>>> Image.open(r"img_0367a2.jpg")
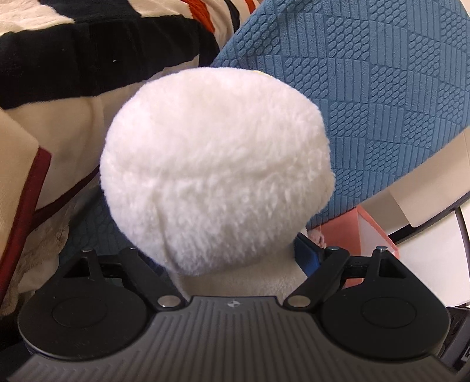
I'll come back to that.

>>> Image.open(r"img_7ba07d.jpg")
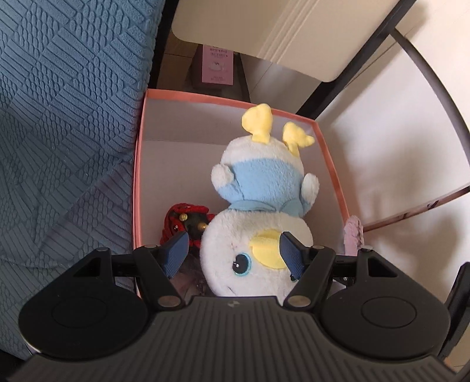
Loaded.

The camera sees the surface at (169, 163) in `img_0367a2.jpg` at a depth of 3.1 in.
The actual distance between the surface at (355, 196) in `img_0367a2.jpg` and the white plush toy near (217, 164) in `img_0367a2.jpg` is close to 15.0 in.
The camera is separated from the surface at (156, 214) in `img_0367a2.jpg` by 3.2 in.
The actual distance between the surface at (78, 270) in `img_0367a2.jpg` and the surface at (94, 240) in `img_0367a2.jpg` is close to 7.9 in.
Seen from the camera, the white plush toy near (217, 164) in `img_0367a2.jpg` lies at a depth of 3.1 in.
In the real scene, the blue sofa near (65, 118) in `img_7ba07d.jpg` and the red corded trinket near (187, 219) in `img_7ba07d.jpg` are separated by 9.8 in, point to point.
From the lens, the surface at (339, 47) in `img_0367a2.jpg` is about 8.7 in away.
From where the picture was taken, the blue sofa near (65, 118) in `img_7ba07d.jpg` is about 9.7 in away.
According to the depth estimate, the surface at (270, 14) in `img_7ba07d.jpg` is 9.1 in from the camera.
